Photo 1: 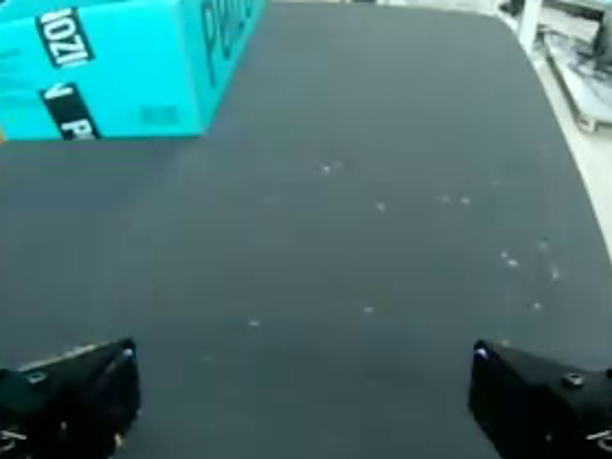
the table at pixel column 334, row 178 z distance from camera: 42.7 cm
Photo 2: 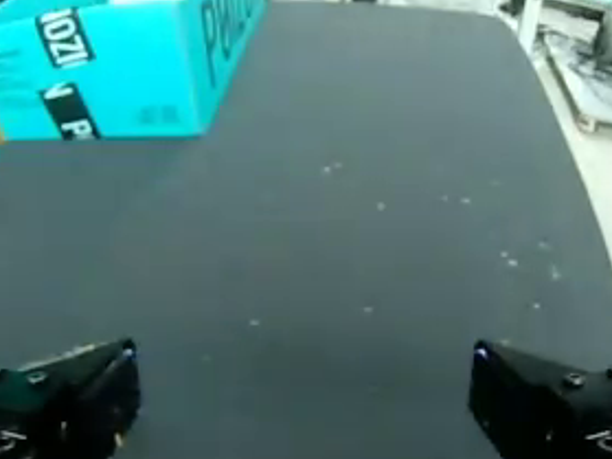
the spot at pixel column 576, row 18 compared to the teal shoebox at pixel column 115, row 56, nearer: the teal shoebox at pixel column 115, row 56
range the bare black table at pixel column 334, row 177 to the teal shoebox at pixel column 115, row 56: 24.8 cm
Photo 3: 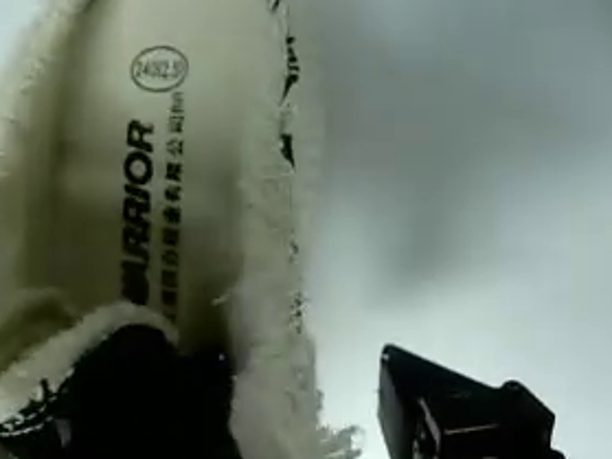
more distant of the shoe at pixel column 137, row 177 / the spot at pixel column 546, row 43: the spot at pixel column 546, row 43
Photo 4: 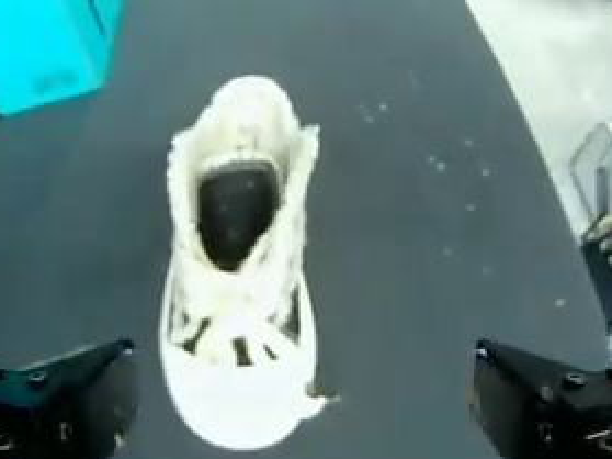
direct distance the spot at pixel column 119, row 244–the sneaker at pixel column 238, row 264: 13.6 cm
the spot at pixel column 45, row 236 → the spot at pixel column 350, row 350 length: 26.5 cm
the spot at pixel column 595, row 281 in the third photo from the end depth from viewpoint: 33.1 cm
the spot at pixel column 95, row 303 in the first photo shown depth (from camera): 34.2 cm
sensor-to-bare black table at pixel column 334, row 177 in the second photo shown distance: 42.9 cm
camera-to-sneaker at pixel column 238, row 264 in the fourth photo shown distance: 26.3 cm
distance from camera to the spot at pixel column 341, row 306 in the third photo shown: 14.5 cm
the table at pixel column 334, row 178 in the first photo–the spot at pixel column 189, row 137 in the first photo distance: 16.9 cm
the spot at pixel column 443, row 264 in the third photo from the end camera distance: 35.7 cm
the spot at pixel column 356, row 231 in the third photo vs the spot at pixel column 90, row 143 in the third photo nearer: the spot at pixel column 90, row 143 in the third photo
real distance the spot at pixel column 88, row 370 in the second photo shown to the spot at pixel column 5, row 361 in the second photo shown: 30.4 cm
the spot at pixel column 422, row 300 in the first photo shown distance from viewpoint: 33.6 cm
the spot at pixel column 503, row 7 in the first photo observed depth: 241.1 cm
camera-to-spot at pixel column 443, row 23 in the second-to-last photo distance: 13.1 cm
